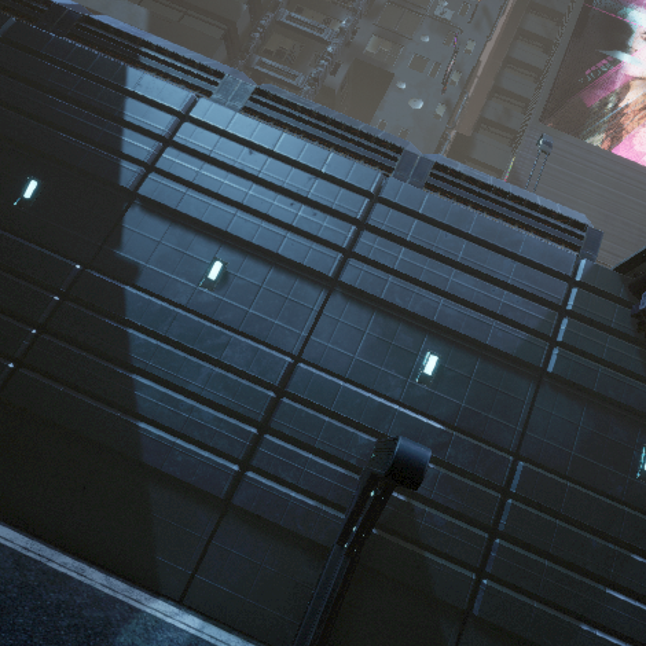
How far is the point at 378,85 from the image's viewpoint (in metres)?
30.9

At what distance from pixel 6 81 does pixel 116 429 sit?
10.6 m

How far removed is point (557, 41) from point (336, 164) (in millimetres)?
28336

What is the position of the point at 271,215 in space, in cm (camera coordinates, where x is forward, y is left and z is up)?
(1223, 135, 293)

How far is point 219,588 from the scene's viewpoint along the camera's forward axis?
9.85 m

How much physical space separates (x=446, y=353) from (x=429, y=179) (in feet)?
17.8

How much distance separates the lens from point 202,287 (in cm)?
1186

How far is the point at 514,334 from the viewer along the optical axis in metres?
11.2

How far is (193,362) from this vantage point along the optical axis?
1109 centimetres

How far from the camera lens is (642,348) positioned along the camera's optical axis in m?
11.3

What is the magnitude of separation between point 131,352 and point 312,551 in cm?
643

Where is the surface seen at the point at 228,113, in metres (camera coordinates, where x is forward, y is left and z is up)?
(13.16, 2.67, 6.06)

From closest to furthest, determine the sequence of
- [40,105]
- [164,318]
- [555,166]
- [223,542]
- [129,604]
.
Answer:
[129,604] → [223,542] → [164,318] → [40,105] → [555,166]

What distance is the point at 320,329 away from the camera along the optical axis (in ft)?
37.8

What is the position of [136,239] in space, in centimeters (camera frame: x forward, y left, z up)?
(1226, 491, 220)

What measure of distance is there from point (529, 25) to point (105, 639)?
42132 mm

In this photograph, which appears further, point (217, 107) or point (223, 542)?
point (217, 107)

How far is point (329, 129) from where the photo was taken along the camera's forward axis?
13601mm

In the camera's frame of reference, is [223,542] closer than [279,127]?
Yes

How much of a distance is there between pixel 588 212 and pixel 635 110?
84.9ft

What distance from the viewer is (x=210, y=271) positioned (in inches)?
469

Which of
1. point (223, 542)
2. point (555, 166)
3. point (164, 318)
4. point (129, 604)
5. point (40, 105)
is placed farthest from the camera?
point (555, 166)

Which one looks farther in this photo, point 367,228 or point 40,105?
point 40,105
